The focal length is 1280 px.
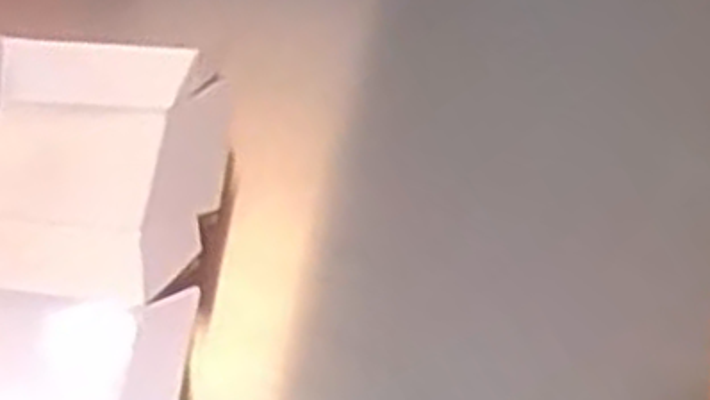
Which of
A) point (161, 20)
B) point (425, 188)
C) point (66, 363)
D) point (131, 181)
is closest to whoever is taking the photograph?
point (66, 363)

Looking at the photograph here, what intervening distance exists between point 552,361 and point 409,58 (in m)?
0.29

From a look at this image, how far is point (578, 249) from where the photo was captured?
1.11m

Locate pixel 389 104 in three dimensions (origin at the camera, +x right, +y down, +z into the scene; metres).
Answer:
(0.029, -0.083, 1.125)

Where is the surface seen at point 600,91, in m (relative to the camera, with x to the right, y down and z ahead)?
(0.197, -0.087, 1.063)

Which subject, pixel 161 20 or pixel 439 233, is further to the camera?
pixel 439 233

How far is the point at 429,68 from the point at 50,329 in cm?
63.2

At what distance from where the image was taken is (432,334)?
1177 mm

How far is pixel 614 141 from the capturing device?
42.33 inches

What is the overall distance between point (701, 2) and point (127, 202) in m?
0.56

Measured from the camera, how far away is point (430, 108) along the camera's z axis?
1.12 metres

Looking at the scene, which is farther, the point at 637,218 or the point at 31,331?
the point at 637,218

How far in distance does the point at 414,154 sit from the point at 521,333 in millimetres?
186

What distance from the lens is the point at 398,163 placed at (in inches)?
44.98

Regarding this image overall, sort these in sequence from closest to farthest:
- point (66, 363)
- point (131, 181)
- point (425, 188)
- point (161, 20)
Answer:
point (66, 363)
point (131, 181)
point (161, 20)
point (425, 188)

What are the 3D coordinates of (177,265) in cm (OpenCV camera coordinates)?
(-7.7, 2.8, 54.7)

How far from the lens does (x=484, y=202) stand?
1.14 meters

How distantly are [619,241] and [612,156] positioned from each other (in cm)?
7.5

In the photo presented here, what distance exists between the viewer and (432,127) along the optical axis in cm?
112.0

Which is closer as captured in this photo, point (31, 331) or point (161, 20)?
point (31, 331)

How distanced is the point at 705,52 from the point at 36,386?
26.49 inches

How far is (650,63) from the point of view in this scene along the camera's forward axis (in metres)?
1.03

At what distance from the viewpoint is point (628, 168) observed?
1081mm
